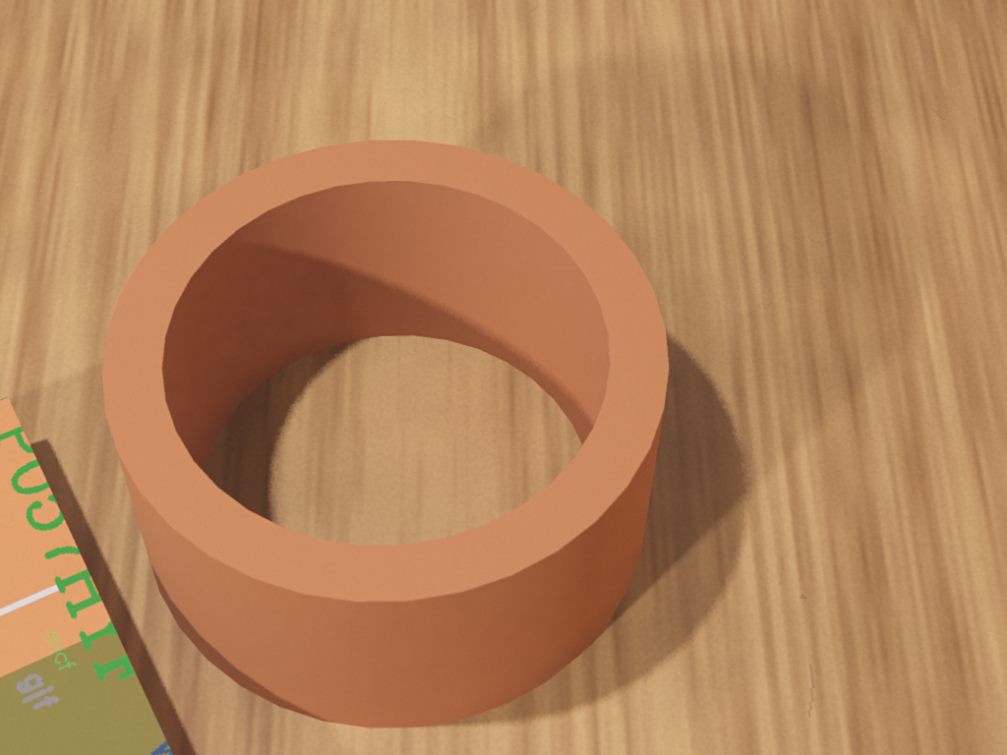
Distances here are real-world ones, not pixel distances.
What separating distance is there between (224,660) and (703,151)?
0.158 meters

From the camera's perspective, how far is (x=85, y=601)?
31.4 centimetres

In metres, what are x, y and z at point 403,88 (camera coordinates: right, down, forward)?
(-0.022, -0.065, 0.409)

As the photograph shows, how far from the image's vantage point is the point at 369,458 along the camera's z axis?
35.3 centimetres

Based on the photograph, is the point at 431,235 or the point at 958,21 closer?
the point at 431,235

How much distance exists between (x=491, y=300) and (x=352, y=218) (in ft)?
0.108

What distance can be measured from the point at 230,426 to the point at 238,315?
27mm

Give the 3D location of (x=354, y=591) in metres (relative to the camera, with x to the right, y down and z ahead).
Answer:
(-0.023, 0.033, 0.282)

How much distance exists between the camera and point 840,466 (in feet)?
1.160

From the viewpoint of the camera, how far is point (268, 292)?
0.343 metres

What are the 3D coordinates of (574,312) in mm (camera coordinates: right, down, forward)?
(13, -12, 331)

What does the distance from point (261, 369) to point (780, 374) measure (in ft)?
0.341

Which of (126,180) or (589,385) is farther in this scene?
(126,180)

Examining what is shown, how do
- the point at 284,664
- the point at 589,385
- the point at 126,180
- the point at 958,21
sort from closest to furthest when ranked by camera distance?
the point at 284,664
the point at 589,385
the point at 126,180
the point at 958,21

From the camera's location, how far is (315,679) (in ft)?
1.010

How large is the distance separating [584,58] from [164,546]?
170 millimetres

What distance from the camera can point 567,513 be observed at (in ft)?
0.955

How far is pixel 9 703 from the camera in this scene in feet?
0.995

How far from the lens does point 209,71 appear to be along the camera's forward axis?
41.1 cm

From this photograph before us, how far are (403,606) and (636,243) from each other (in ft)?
0.419

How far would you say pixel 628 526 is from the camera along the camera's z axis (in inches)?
12.24

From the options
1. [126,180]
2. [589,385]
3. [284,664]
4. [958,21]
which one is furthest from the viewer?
[958,21]
